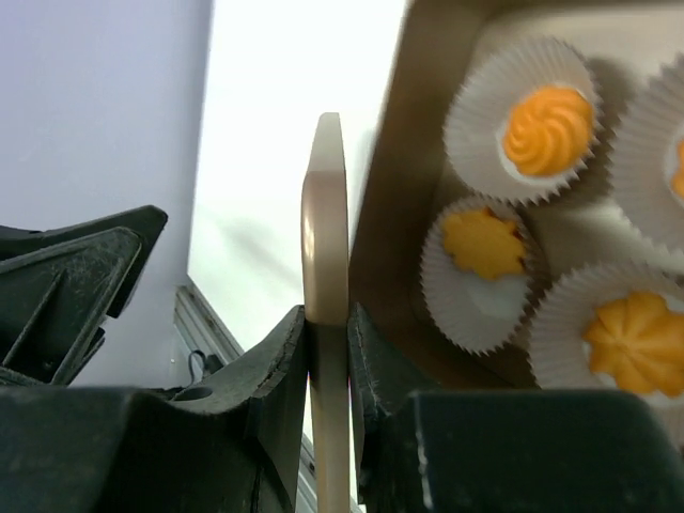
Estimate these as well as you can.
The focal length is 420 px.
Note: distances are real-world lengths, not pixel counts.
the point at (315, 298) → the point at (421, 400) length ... 88 mm
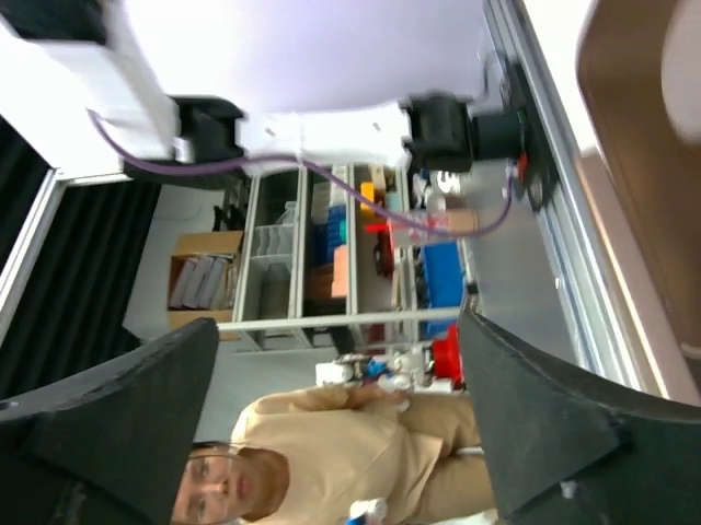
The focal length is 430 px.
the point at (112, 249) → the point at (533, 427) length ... 2797 mm
